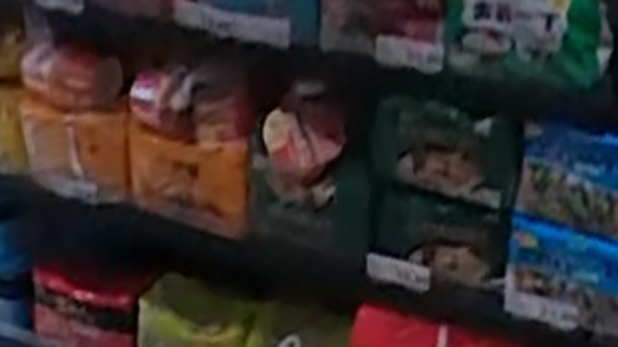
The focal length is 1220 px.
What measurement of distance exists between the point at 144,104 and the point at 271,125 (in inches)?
8.29

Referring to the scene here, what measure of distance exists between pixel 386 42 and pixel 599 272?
36.7cm

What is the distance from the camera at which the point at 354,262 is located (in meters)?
1.620

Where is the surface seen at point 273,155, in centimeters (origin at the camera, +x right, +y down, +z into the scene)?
(-4.5, -2.3, 154.5)

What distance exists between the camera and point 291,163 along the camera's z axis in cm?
153.9

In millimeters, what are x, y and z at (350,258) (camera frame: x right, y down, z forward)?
(54, 112, 1610)

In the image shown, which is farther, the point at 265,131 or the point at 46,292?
the point at 46,292

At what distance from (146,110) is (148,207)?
13.6cm

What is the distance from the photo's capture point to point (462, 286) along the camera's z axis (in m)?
1.501

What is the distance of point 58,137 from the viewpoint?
69.04 inches

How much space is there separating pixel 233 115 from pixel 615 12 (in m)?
0.504

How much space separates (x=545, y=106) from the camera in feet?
4.493

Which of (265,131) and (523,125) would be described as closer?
(523,125)

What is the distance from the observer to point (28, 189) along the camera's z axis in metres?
1.814

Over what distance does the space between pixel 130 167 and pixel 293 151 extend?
251 mm

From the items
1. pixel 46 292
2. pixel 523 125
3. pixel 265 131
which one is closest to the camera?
pixel 523 125

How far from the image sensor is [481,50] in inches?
56.01

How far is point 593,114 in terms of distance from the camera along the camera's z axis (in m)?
1.371

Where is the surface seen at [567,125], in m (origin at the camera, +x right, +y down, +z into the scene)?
(0.287, -0.053, 1.374)

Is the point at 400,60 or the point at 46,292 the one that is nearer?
the point at 400,60

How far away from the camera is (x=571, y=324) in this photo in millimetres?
1445

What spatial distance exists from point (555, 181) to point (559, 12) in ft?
0.616

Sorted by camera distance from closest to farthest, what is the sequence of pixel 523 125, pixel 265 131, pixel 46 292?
pixel 523 125 → pixel 265 131 → pixel 46 292
